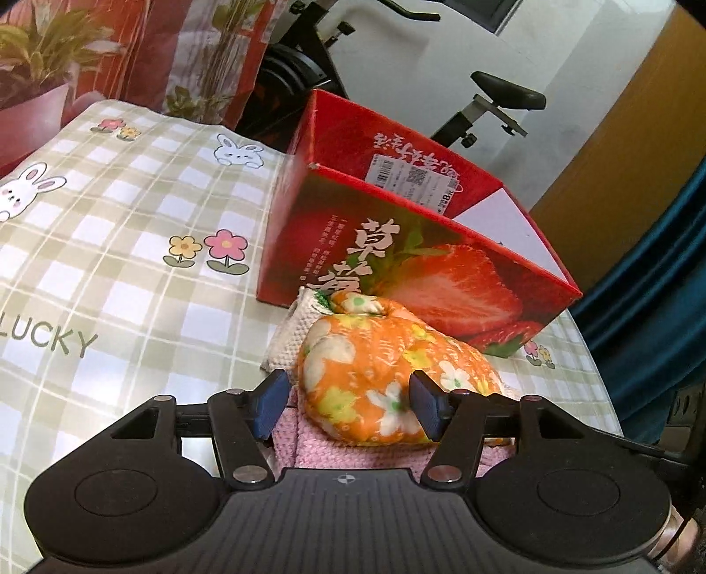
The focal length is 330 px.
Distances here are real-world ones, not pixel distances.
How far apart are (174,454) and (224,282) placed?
223 millimetres

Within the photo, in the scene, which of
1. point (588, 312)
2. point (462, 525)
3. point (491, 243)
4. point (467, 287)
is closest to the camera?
point (462, 525)

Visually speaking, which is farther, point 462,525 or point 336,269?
point 336,269

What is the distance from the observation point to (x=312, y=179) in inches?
7.59

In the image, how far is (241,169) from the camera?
387mm

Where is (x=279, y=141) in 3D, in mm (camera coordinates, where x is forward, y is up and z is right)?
(1050, 550, -234)

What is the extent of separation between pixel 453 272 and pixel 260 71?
102.2cm

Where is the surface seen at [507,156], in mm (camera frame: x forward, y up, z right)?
(1099, 558, 631)

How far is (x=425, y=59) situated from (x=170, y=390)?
1.333 m

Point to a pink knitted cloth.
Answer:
(327, 446)

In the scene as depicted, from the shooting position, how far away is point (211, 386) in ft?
0.681

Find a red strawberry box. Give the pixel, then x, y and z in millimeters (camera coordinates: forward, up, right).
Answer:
(411, 247), at (237, 37, 47)

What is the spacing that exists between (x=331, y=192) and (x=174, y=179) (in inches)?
9.14

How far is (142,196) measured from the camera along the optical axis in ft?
0.928

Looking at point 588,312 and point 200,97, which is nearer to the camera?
point 200,97

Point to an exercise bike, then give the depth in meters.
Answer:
(494, 97), 0.795 meters

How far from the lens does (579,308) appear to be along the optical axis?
81.6cm

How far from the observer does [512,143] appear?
108.5 centimetres

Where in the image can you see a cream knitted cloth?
(296, 336)

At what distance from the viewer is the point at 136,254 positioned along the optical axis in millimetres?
241

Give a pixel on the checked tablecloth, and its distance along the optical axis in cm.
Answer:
[110, 265], 22.1 cm

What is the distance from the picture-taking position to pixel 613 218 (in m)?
0.637
